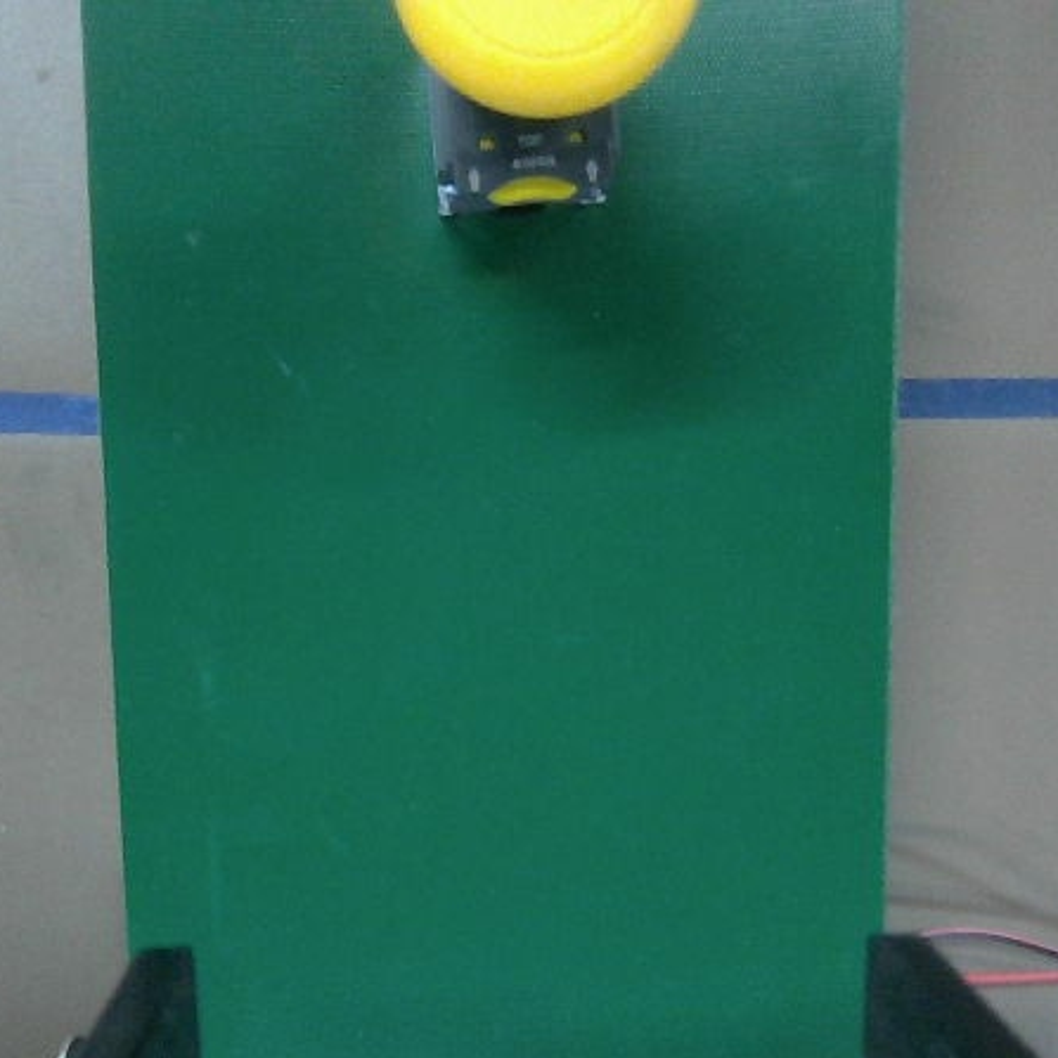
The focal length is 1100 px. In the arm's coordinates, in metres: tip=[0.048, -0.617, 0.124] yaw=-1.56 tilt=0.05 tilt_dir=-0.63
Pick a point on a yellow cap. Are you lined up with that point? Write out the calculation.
Yellow cap: pixel (543, 36)
Where the gripper would land: (495, 844)
Offset right in the image: about 0.002 m
Offset up in the image: about 0.124 m
Image right, in the arm's axes = (cos(yaw), sin(yaw)) = (cos(-1.56), sin(-1.56)) = (0.011, -1.000)
Image up, in the arm's axes = (-sin(yaw), cos(yaw)) = (1.000, 0.011)
Move = offset right * image right + offset up * image up = 0.002 * (0.011, -1.000) + 0.124 * (1.000, 0.011) = (0.124, -0.001) m
Target = tip + move = (0.048, -0.617) + (0.124, -0.001) = (0.172, -0.618) m
Length of the move = sqrt(0.124^2 + (-0.001)^2) = 0.124 m
Lined up (within 0.02 m)? 0.124 >= 0.02, so no
